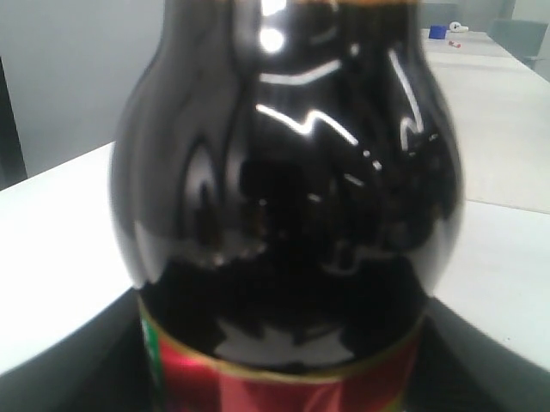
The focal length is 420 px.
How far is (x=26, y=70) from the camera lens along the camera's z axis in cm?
81.4

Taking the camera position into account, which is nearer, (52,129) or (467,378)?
(467,378)

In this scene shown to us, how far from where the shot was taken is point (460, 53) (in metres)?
1.505

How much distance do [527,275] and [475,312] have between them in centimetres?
6.8

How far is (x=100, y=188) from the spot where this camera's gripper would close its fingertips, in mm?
336

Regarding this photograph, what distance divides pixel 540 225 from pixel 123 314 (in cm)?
38.9

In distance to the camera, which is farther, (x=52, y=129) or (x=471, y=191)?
(x=52, y=129)

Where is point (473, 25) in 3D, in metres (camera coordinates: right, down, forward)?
(1.397, -1.128, 2.981)

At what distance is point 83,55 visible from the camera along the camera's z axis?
3.056ft

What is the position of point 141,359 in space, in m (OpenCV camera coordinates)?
(-0.029, 0.037, 0.092)

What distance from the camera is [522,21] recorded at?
9.085ft

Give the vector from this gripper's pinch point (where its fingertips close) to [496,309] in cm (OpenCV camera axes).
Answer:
(14.0, 4.7, 15.3)

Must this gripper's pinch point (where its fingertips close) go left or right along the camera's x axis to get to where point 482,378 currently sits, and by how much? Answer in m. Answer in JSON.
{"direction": "right", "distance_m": 0.032}

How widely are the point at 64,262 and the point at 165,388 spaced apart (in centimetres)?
25.5

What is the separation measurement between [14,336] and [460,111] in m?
0.730

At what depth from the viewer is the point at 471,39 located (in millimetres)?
2080

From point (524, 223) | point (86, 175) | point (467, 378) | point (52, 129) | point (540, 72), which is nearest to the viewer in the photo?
point (467, 378)

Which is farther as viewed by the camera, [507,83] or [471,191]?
[507,83]

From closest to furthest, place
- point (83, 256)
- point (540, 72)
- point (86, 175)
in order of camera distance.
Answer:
point (83, 256) → point (86, 175) → point (540, 72)

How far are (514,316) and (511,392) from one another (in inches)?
9.41

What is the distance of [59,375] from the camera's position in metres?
0.068

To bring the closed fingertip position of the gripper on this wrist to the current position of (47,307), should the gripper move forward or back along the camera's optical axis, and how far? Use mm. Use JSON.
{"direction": "forward", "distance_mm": 138}

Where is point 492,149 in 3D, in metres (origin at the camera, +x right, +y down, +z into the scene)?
(0.288, -0.049, 0.562)

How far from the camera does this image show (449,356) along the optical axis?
3.07 inches

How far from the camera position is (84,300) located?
266mm

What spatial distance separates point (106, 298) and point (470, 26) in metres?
3.334

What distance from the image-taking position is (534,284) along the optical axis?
29.7cm
